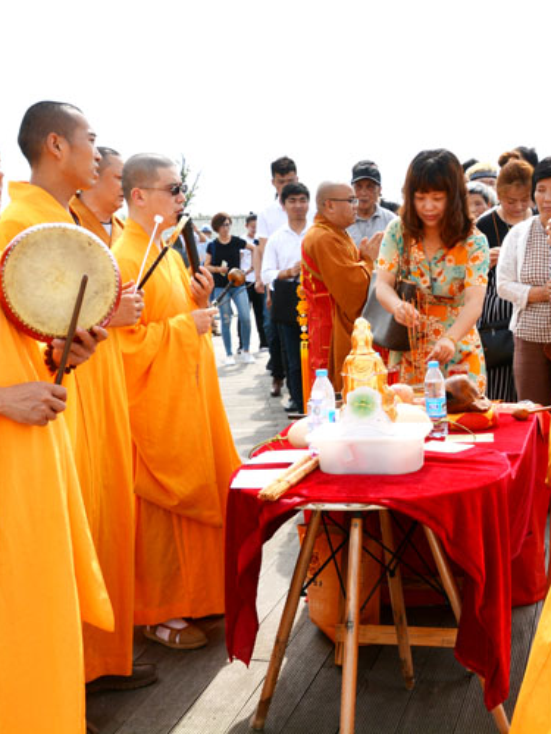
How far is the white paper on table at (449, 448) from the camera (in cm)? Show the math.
Opposite edges: (424, 443), (474, 446)
Physical span: about 19.0 cm
Span in pixels = sqrt((474 - 424)^2 + (446 - 443)^2) = 50 px
Focal length: about 880 px
Depth = focal length * physical span / span in pixels = 880 * 19.0 / 50 = 334.4 cm
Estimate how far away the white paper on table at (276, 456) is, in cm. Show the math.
Opposite edges: (243, 463), (310, 451)
Physical span: about 26.2 cm
Span in pixels = sqrt((310 - 243)^2 + (463 - 451)^2) = 68 px
Depth = focal length * physical span / span in pixels = 880 * 26.2 / 68 = 339.1 cm
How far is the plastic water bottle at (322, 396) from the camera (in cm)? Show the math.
Opposite edges: (318, 369), (323, 424)
Physical span: about 22.0 cm
Span in pixels = sqrt((323 - 318)^2 + (424 - 369)^2) = 55 px
Depth = focal length * physical span / span in pixels = 880 * 22.0 / 55 = 352.0 cm
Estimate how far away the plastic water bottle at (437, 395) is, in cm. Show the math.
Opposite edges: (433, 360), (438, 438)
Physical span: about 32.6 cm
Span in pixels = sqrt((438 - 433)^2 + (438 - 360)^2) = 78 px
Depth = focal length * physical span / span in pixels = 880 * 32.6 / 78 = 367.8 cm
